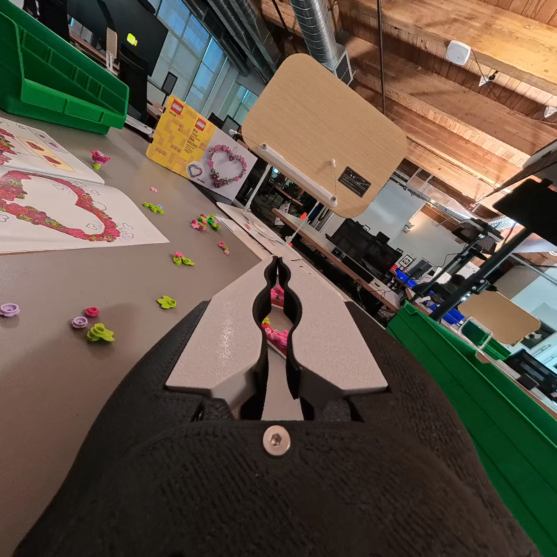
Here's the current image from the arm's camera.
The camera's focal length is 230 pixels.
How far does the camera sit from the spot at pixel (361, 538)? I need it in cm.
Approximately 3.8 cm
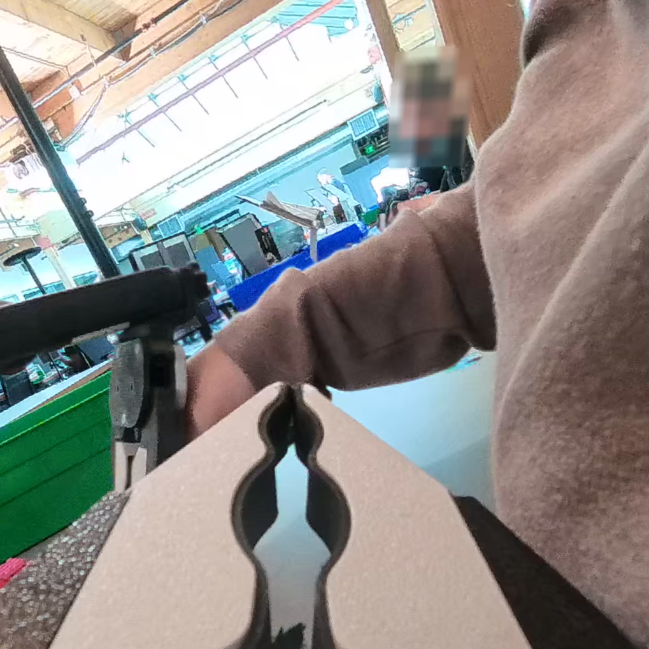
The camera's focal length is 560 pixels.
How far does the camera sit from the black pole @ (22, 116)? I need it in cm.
Approximately 153.7 cm
